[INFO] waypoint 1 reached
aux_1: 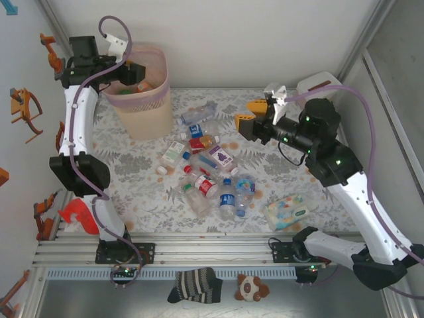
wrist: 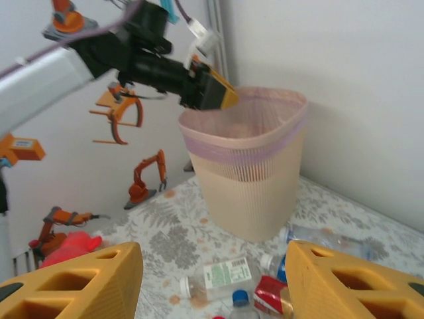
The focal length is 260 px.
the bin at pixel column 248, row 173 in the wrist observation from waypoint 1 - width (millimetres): 254
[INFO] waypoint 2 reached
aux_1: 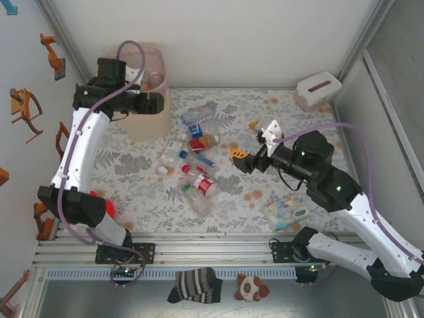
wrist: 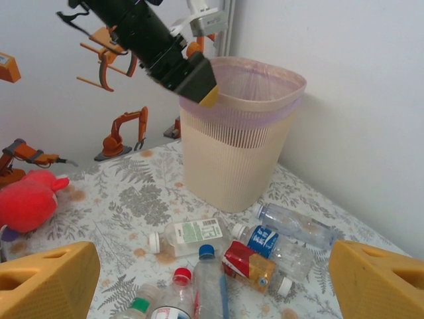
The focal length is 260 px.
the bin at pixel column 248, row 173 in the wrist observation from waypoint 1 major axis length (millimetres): 375
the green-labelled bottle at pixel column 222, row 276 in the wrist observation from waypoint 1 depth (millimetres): 526
